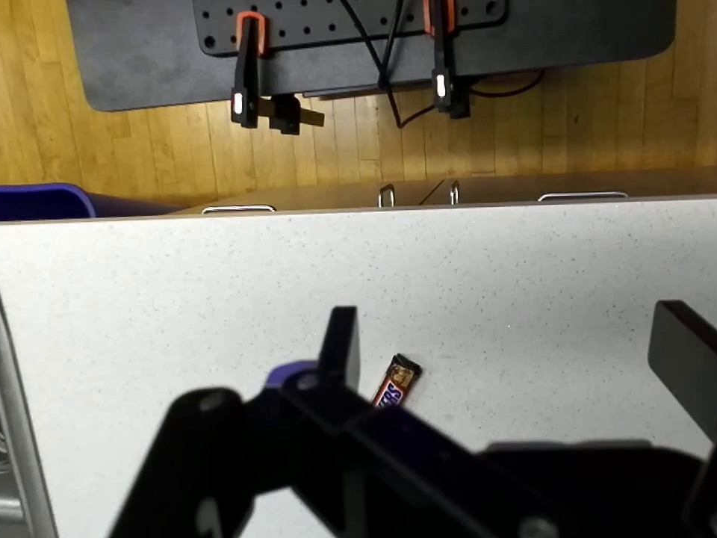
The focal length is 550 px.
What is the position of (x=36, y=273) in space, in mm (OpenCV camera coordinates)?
(-377, 5, 676)

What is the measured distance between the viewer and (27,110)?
161.1 cm

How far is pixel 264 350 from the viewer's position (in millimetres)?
632

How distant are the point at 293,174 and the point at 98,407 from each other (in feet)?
2.95

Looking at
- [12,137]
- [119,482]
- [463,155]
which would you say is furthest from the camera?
[12,137]

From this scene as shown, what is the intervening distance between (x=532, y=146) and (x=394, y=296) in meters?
0.90

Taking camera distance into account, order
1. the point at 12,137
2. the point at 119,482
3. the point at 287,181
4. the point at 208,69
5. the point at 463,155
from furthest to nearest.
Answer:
the point at 12,137 > the point at 287,181 > the point at 463,155 > the point at 119,482 > the point at 208,69

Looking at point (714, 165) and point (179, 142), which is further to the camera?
point (179, 142)

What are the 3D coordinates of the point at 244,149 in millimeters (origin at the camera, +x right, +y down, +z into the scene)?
(-305, -322, 1498)

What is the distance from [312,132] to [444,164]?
35.7cm

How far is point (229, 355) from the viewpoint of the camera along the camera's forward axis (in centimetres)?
64.4

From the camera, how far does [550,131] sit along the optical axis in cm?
129.9

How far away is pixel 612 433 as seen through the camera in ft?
1.84

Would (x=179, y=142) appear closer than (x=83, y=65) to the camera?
No

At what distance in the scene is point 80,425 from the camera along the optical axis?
2.357 ft

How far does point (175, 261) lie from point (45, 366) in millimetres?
235

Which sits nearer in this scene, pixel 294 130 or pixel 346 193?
pixel 294 130

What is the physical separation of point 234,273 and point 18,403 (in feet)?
1.17

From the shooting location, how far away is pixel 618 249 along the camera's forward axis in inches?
20.22

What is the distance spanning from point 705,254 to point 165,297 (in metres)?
0.57

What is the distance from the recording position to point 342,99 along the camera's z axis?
139.4 centimetres

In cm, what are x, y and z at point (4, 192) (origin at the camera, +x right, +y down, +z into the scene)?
(-66.7, -14.5, 108.9)

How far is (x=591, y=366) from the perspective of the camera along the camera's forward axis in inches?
21.58
